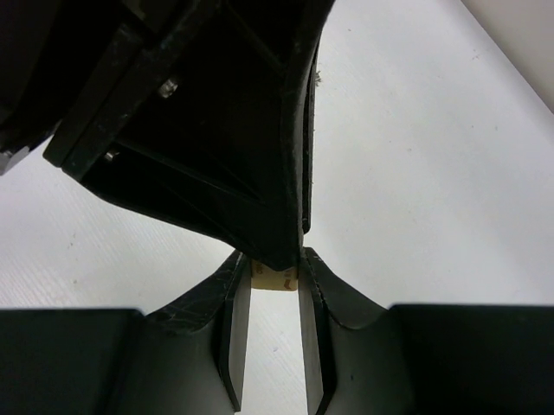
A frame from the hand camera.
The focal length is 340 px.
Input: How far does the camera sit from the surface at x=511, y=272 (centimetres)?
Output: 39cm
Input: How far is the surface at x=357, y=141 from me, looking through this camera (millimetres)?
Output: 393mm
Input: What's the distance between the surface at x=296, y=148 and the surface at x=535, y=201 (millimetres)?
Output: 459mm
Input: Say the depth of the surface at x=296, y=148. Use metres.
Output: 0.08m
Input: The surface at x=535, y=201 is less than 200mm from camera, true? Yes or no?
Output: No
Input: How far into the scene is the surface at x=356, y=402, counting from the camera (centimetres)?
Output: 6cm
